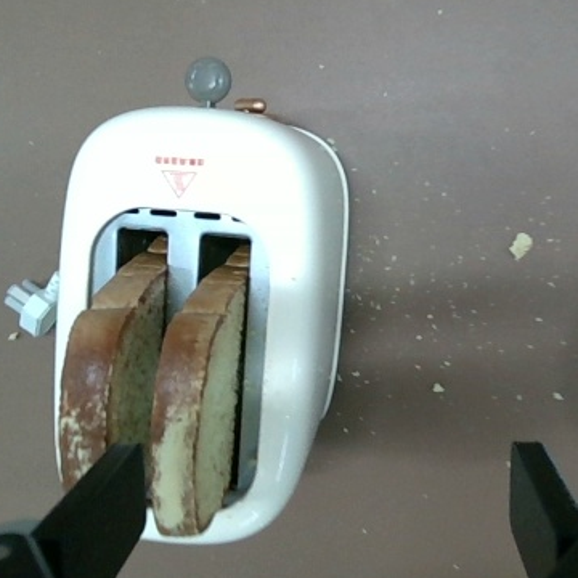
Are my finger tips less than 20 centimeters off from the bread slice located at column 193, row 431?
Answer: Yes.
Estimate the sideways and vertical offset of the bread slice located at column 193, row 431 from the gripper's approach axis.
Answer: Left by 5.7 centimeters, down by 2.6 centimeters.
